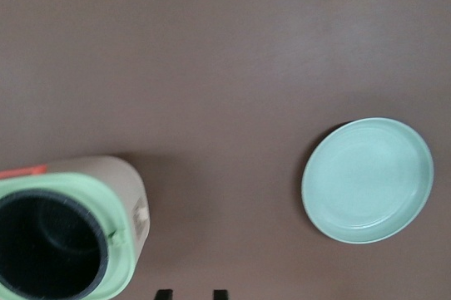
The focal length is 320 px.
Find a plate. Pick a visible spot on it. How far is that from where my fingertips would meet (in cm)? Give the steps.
Where the fingertips would meet: pixel (195, 299), depth ≈ 15.5 cm
Plate: pixel (367, 179), depth ≈ 50.3 cm
Ahead = object depth - fingertip depth = 50.3 - 15.5 = 34.8 cm
Right of the fingertips ≈ 25.0 cm
Down from the fingertips ≈ -6.8 cm
Distance = √(ahead² + right² + down²) = √(34.8² + 25.0² + (-6.8)²) = 43.4 cm
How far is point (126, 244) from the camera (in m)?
0.37
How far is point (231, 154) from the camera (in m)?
0.50
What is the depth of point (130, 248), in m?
0.37
